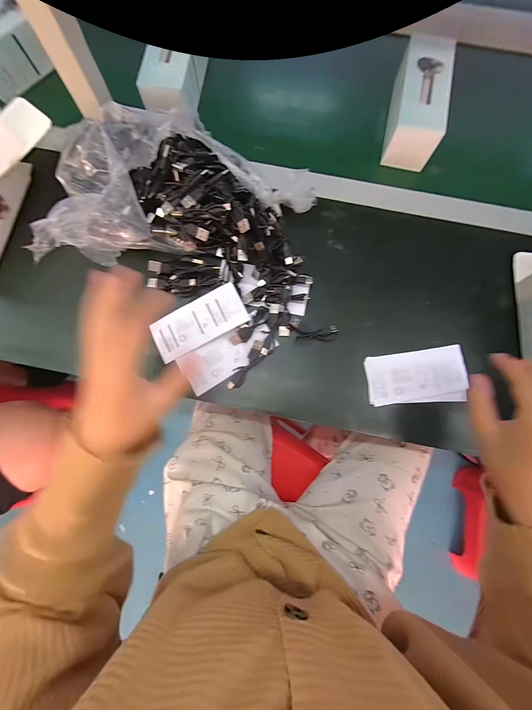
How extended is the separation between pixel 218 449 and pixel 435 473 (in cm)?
95.5

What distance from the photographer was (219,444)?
499 mm

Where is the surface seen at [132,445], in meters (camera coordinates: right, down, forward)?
(-0.125, 0.084, 0.261)

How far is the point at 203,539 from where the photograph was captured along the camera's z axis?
1.406ft

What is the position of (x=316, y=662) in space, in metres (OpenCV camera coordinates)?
(0.038, 0.232, 0.212)

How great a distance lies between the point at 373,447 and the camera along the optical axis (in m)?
0.49

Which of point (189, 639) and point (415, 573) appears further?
point (415, 573)

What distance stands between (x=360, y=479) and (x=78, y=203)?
0.54m

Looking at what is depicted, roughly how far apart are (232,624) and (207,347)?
0.27m

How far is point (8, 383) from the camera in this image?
760 mm

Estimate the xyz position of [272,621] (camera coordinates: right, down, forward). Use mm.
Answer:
(6, 229, 241)

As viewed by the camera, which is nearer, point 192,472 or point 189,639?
point 189,639

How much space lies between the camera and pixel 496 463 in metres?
0.25

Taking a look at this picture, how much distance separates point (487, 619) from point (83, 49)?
0.77m

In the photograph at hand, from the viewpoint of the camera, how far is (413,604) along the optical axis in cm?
107.6

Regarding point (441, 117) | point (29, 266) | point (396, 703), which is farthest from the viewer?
point (29, 266)

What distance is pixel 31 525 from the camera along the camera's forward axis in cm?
24.6

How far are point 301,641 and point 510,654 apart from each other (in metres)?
0.22

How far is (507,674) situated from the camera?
10.31 inches

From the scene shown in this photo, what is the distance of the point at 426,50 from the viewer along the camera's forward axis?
37.8 cm

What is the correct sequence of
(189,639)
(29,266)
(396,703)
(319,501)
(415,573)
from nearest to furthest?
(396,703), (189,639), (29,266), (319,501), (415,573)

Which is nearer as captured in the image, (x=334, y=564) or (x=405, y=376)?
(x=405, y=376)

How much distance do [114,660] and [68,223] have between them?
36.7 cm
